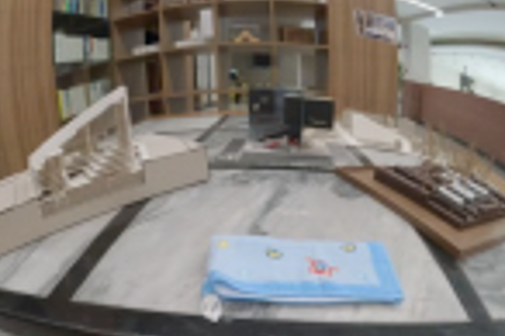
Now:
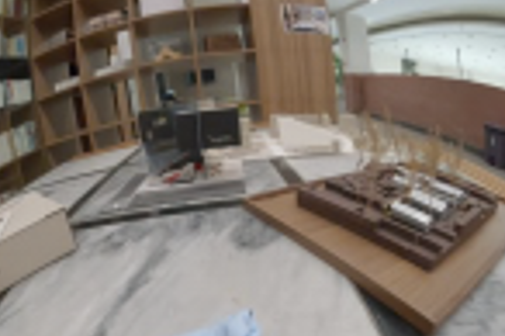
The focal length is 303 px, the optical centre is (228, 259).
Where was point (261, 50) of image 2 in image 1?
[333, 48]
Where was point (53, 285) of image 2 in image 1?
[198, 199]
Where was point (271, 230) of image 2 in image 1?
[358, 190]
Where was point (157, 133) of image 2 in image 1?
[262, 107]
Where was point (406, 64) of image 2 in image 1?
[464, 80]
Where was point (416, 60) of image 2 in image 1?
[474, 78]
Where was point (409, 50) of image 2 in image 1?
[468, 67]
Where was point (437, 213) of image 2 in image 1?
[468, 199]
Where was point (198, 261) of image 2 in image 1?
[312, 199]
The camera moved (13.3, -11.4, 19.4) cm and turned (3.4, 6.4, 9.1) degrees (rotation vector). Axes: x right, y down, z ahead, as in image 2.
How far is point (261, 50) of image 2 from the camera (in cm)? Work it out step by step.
Match in image 1: (333, 48)
Lens distortion: too large to triangulate
Estimated depth: about 221.9 cm
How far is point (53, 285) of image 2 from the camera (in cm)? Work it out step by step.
Match in image 1: (198, 199)
Lens distortion: too large to triangulate
Estimated depth: about 43.0 cm
